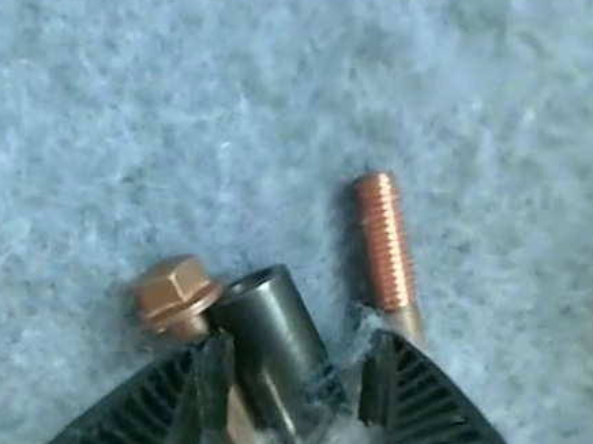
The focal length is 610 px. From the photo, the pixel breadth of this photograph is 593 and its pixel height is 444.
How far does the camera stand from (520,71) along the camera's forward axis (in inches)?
4.96

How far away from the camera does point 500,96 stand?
126 mm

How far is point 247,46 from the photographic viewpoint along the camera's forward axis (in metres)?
0.12

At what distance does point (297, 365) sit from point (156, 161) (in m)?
0.05

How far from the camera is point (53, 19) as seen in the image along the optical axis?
11.8 centimetres

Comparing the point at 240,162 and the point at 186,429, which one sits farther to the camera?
the point at 240,162

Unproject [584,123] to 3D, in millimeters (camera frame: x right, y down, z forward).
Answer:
(58, -20, 128)

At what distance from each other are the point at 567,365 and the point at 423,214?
0.05 m

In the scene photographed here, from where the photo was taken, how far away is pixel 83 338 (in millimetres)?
125

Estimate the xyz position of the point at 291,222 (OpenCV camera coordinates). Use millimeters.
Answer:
(-1, 0, 126)

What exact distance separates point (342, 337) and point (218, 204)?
38mm

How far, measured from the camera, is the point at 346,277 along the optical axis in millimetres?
128

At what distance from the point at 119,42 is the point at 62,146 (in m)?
0.02

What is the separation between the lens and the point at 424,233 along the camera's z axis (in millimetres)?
128

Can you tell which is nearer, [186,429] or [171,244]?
[186,429]

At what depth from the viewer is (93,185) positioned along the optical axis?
0.12 m

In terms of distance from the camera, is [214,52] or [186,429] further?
[214,52]
